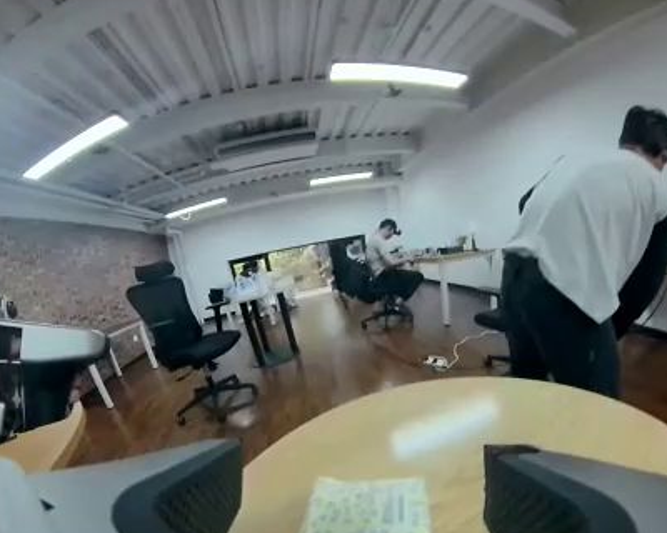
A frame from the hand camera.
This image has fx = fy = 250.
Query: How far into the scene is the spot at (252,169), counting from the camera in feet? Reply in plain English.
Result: About 14.3 feet from the camera.
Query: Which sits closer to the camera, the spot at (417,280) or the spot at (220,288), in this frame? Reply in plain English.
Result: The spot at (220,288) is nearer.
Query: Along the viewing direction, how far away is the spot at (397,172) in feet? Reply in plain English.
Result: It's about 17.5 feet away.
